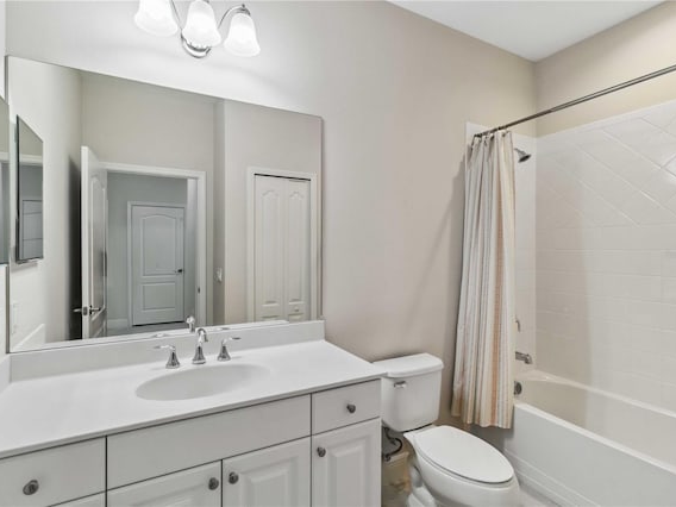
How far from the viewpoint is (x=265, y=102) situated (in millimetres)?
1645

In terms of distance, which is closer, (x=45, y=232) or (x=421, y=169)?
(x=45, y=232)

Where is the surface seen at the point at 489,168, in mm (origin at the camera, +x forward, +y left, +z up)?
(2112, -880, 494)

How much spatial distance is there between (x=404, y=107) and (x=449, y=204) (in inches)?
25.2

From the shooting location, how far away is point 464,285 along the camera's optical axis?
7.19 ft

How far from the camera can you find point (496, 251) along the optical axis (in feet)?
6.73

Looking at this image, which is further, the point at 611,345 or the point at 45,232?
the point at 611,345

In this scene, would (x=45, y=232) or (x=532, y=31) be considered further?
(x=532, y=31)

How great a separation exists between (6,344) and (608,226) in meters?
3.02

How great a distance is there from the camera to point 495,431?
2.19 meters

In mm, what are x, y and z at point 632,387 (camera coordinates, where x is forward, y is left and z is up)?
(2160, -1727, -787)

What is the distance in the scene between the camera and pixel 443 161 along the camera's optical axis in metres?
2.21

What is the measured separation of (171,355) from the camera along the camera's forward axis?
1350 mm

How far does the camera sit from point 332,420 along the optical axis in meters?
1.24

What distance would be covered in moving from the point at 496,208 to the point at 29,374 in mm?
2238

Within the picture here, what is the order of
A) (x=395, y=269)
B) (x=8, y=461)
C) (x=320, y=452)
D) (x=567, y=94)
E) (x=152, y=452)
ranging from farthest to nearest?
(x=567, y=94) > (x=395, y=269) > (x=320, y=452) > (x=152, y=452) > (x=8, y=461)

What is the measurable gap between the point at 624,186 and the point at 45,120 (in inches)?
115

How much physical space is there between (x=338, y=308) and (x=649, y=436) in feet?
6.07

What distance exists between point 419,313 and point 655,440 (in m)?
1.40

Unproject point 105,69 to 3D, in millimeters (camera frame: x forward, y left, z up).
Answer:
(1335, 885, 698)

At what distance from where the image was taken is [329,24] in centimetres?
180

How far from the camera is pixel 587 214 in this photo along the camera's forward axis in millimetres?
2373

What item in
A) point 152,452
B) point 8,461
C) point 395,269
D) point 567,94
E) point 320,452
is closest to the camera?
point 8,461
